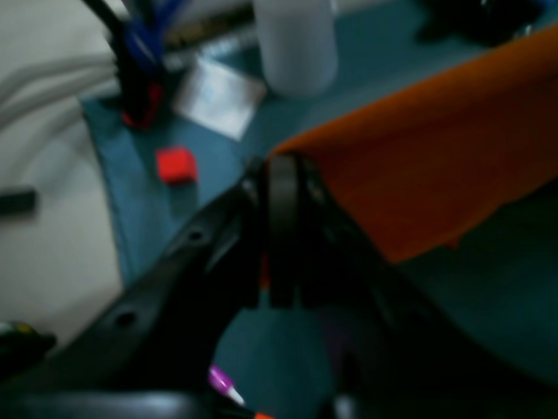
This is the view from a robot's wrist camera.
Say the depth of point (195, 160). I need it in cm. 38.0 cm
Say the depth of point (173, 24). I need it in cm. 40.6 cm
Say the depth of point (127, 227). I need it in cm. 38.2 cm
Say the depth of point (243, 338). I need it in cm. 34.7 cm
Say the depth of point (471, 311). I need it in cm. 32.1 cm
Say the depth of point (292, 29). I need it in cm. 29.8 cm
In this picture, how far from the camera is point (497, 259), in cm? 32.4 cm
